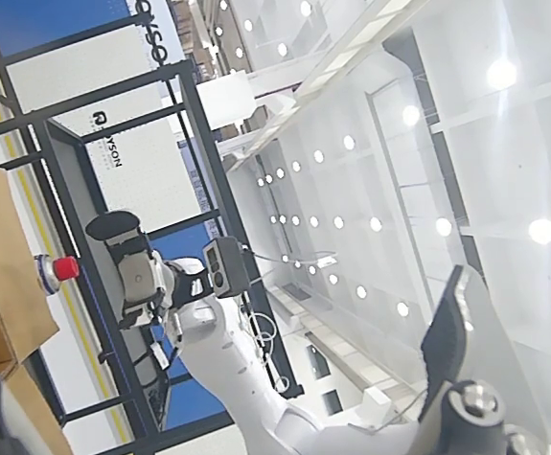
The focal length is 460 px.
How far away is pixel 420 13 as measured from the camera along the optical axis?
4.93 meters

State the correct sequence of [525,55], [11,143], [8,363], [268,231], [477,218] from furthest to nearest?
[268,231]
[477,218]
[525,55]
[11,143]
[8,363]

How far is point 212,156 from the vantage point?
1033 mm

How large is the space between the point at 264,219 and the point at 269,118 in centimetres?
140.5

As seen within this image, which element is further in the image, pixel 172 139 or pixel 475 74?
pixel 475 74

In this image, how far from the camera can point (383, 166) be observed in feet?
18.61

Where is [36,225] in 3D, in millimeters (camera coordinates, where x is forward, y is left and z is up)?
(2933, 1601, 17)

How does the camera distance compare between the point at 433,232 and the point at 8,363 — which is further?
the point at 433,232

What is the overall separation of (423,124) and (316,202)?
6.336 ft

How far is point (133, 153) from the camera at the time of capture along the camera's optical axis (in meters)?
3.14

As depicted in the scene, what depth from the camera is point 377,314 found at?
6562 millimetres

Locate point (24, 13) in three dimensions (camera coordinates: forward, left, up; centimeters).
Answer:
(297.7, 169.8, 145.9)

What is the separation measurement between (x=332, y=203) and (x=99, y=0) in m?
4.26

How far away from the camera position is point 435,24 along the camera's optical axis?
15.757 feet

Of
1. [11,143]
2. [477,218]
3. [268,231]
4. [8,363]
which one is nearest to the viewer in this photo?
[8,363]

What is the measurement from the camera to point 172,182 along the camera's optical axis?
3.19m

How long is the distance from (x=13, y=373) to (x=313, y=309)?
650.7cm

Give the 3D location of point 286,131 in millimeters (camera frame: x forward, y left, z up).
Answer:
(6634, -156, 1357)

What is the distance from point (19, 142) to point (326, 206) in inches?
174.74

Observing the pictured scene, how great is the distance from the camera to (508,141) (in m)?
4.50

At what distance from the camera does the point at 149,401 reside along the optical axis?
40.20 inches

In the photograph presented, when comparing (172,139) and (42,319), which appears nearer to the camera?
(42,319)

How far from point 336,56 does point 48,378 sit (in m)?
4.82
